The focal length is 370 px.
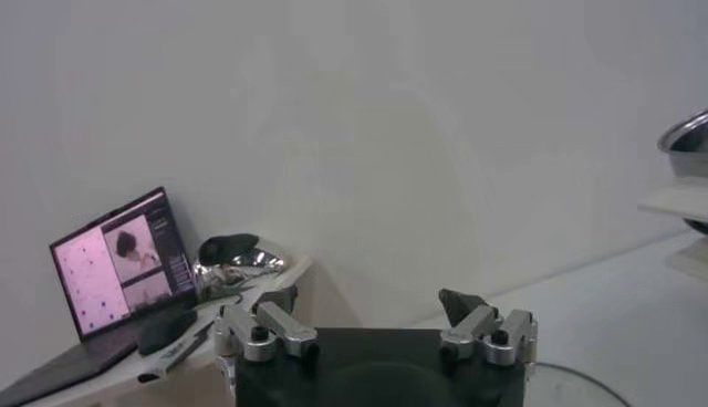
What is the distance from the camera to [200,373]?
887 millimetres

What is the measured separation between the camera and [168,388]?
0.919 meters

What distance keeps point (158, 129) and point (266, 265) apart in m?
0.392

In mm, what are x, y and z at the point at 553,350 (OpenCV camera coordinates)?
(261, 191, 476)

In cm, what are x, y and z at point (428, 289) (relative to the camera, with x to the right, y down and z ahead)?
(14.3, 16.5, 71.3)

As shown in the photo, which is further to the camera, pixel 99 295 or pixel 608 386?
pixel 99 295

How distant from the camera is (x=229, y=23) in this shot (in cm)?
71.4

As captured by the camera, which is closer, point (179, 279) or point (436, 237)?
point (436, 237)

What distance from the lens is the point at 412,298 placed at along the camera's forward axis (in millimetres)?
724

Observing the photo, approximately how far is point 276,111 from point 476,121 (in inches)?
15.04

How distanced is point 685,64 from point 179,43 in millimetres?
904

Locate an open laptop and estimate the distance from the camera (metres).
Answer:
(115,265), 0.859 metres

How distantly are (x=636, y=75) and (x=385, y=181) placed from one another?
1.452 feet

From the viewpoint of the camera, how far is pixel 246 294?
633 mm

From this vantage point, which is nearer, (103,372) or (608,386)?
(608,386)

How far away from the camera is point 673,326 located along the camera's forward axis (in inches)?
16.63

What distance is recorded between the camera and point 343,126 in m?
0.696

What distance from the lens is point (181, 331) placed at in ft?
1.781
